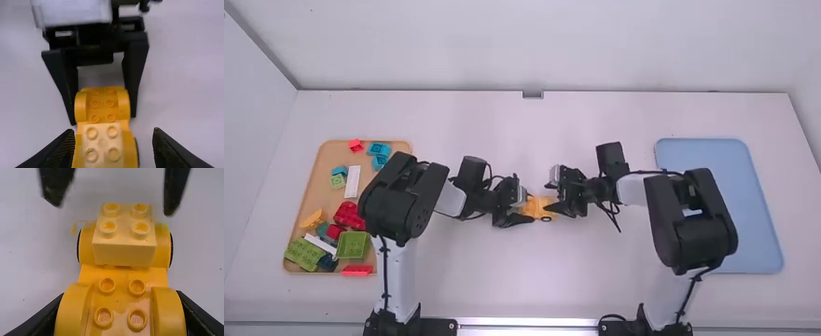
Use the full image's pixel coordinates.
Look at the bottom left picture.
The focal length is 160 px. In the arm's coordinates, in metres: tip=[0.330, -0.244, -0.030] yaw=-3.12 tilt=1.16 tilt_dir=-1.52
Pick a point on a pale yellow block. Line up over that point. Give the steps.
Pale yellow block: pixel (124, 251)
Spot straight below the gripper: (120, 301)
Error right in the image ≈ 0.003 m
Error up in the image ≈ 0.016 m
Image right, in the arm's axes = (cos(yaw), sin(yaw)) = (cos(-3.12), sin(-3.12)) = (-1.000, -0.022)
Image up, in the arm's axes = (-sin(yaw), cos(yaw)) = (0.022, -1.000)
Move = error right × image right + error up × image up = 0.003 × (-1.000, -0.022) + 0.016 × (0.022, -1.000) = (-0.003, -0.016) m
Target = tip + move = (0.330, -0.244) + (-0.003, -0.016) = (0.327, -0.260) m
Distance to move = √((-0.003)² + (-0.016)²) = 0.016 m
Already lined up (within 0.02 m)? 0.016 < 0.02, so yes
